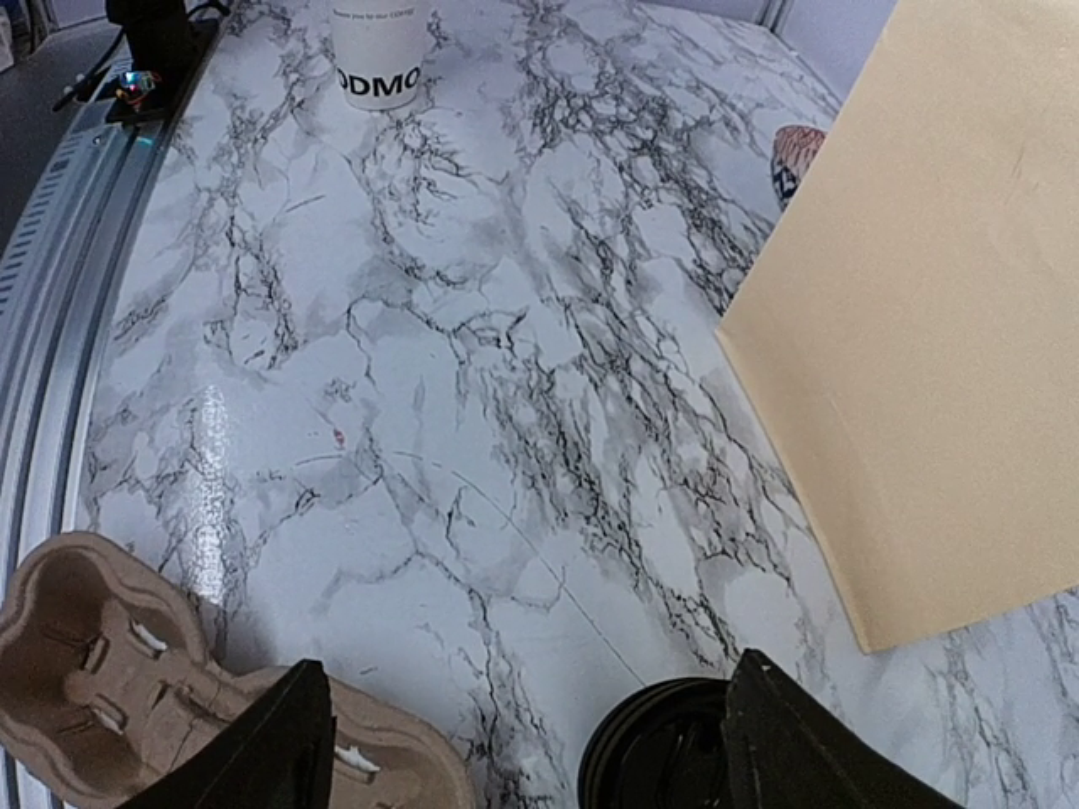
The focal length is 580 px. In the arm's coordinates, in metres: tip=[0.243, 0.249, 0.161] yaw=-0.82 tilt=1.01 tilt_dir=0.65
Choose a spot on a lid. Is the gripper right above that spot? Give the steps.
Lid: at (668, 754)
Going straight down, the gripper lands at: (473, 708)
Gap right in the picture ~ 0.077 m
Gap up in the picture ~ -0.023 m
Picture right, in the arm's axes = (cos(yaw), sin(yaw)) = (cos(-0.82), sin(-0.82)) = (0.682, -0.731)
Picture up, in the arm's axes = (-sin(yaw), cos(yaw)) = (0.731, 0.682)
Move = gap right * picture right + gap up * picture up = 0.077 * (0.682, -0.731) + (-0.023) * (0.731, 0.682) = (0.036, -0.072) m
Goal = tip + move = (0.243, 0.249) + (0.036, -0.072) = (0.279, 0.177) m
Distance to move = sqrt(0.036**2 + (-0.072)**2) = 0.080 m
Lined up (within 0.02 m)? 0.080 >= 0.02, so no
